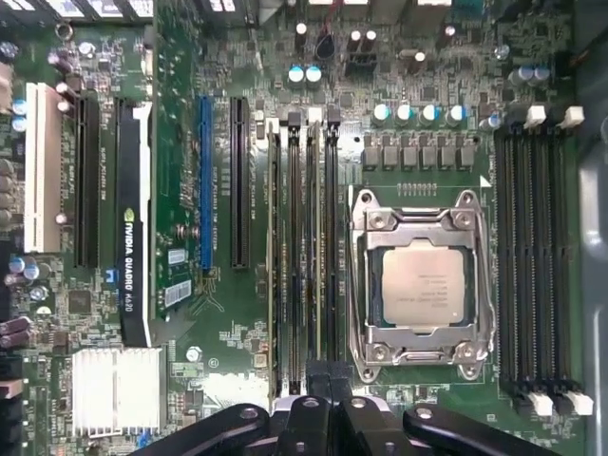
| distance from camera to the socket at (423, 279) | 19.6 centimeters |
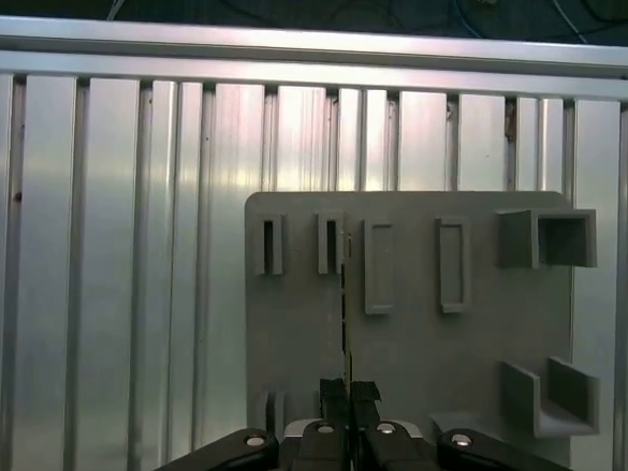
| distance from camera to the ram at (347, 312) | 26.4 centimeters |
